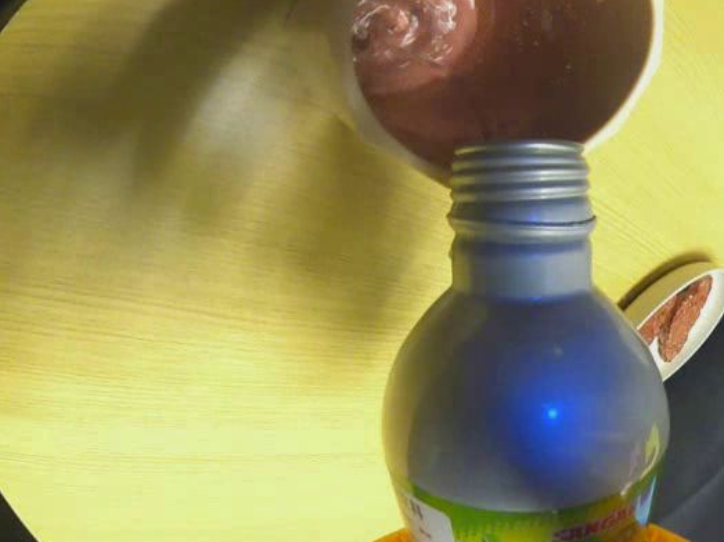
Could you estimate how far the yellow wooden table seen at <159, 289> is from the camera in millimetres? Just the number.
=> 226
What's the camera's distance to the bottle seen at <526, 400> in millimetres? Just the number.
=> 68
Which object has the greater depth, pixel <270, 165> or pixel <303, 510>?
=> pixel <303, 510>
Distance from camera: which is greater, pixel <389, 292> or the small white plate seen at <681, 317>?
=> small white plate seen at <681, 317>
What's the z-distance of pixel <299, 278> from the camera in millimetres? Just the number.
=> 249
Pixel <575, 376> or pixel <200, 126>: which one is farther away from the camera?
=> pixel <200, 126>
